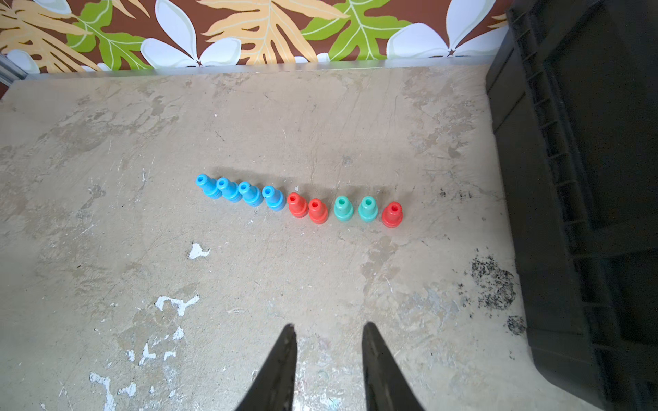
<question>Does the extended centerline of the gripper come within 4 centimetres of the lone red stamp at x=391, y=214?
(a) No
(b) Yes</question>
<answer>(a)</answer>
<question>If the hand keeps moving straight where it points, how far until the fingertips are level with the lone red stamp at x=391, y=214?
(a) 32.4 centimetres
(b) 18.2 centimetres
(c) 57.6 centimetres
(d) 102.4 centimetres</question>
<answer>(b)</answer>
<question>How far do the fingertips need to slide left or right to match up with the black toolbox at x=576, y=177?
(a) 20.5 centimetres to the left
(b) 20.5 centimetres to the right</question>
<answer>(b)</answer>
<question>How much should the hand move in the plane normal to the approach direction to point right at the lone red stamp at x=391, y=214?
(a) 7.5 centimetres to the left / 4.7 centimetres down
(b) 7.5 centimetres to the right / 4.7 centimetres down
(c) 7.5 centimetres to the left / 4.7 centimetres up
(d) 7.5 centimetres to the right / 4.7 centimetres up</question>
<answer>(b)</answer>
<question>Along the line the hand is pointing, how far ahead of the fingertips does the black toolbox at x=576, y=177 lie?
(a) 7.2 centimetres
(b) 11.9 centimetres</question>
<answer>(b)</answer>
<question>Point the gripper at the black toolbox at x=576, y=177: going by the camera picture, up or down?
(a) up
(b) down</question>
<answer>(a)</answer>
